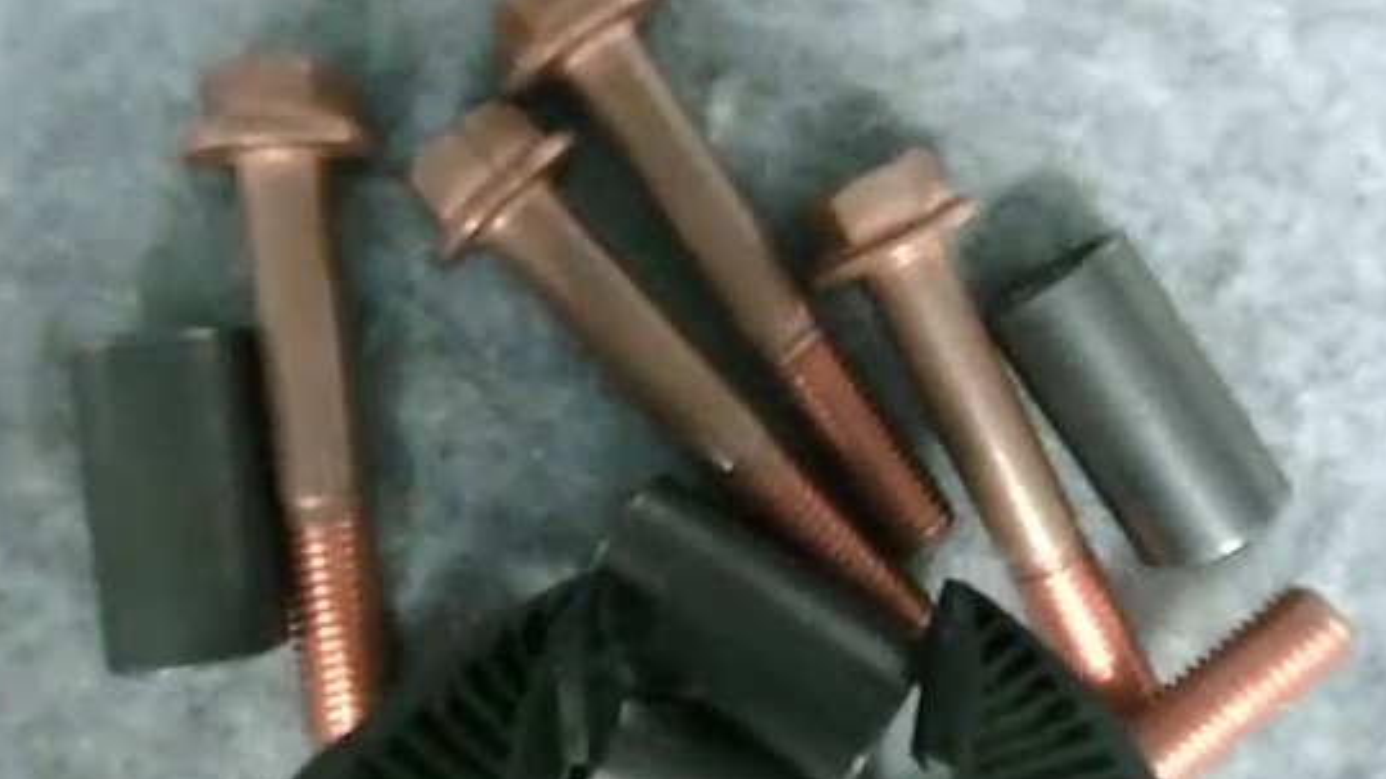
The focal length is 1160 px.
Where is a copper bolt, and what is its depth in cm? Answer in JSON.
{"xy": [279, 119], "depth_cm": 11.1}
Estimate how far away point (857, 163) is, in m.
0.123
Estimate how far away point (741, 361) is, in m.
0.125
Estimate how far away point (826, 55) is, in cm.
12.1
